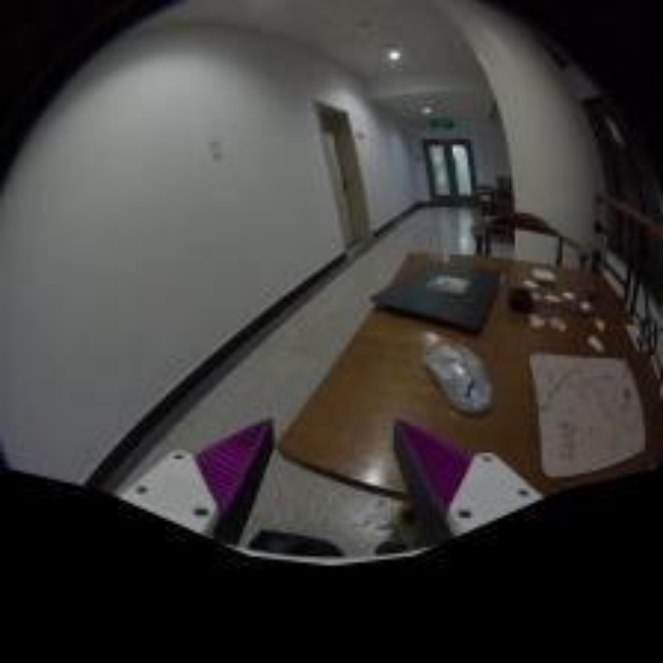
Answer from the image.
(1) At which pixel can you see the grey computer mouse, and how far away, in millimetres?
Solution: <457, 374>, 297 millimetres
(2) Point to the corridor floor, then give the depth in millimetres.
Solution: <253, 350>, 2003 millimetres
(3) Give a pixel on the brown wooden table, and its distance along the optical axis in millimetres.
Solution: <386, 392>, 334 millimetres
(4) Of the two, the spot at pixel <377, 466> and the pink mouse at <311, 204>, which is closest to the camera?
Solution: No pink mouse in view.
